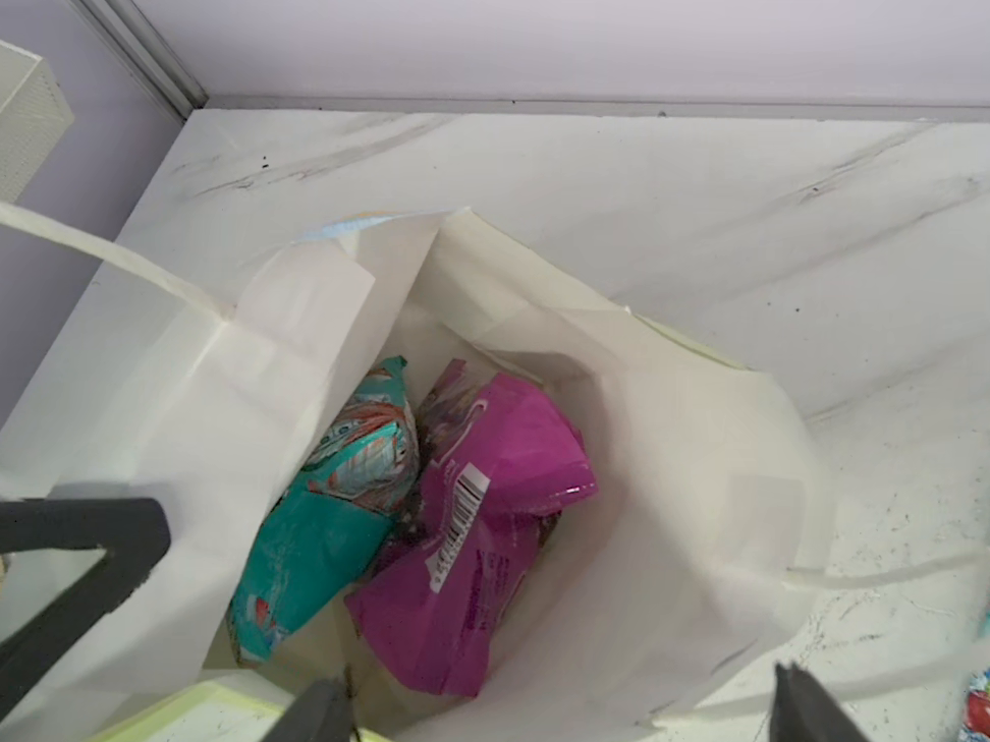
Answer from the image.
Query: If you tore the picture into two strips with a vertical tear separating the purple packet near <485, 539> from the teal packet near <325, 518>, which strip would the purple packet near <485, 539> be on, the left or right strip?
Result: Right.
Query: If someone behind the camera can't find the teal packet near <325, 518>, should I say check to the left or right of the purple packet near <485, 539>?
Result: Left.
